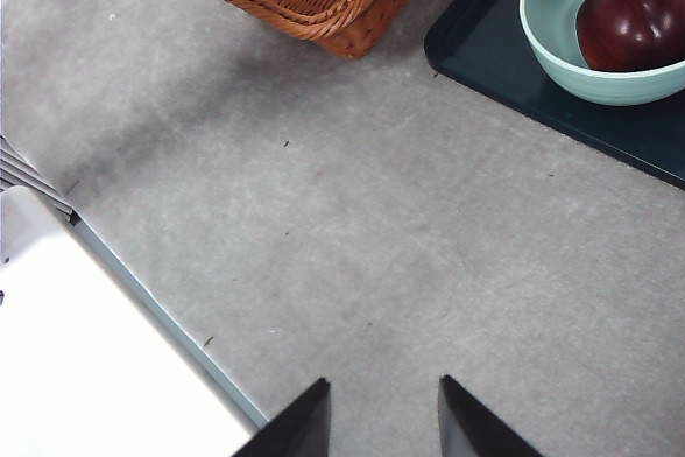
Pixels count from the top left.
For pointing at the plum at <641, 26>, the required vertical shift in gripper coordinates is up.
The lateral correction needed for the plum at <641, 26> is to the right.
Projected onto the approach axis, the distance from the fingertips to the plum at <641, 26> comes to 19.8 centimetres.
